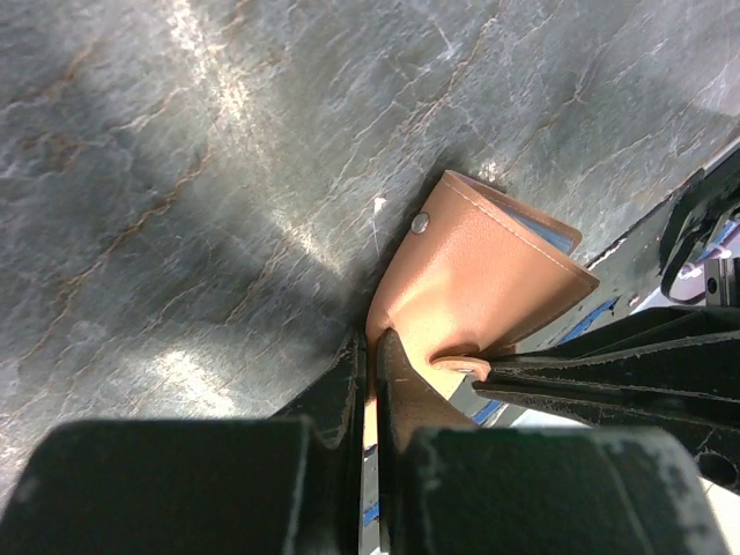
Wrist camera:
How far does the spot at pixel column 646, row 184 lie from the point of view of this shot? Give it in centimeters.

The camera is 23.8 centimeters from the spot at pixel column 646, row 184.

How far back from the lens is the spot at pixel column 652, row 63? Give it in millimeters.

Close to 172 millimeters.

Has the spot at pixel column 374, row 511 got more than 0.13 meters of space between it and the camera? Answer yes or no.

no

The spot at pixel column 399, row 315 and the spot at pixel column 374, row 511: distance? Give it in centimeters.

That's roughly 8.1 centimeters.

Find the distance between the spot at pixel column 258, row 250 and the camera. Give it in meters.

The spot at pixel column 258, row 250 sits about 0.108 meters away.

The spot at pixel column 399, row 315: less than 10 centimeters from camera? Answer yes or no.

no

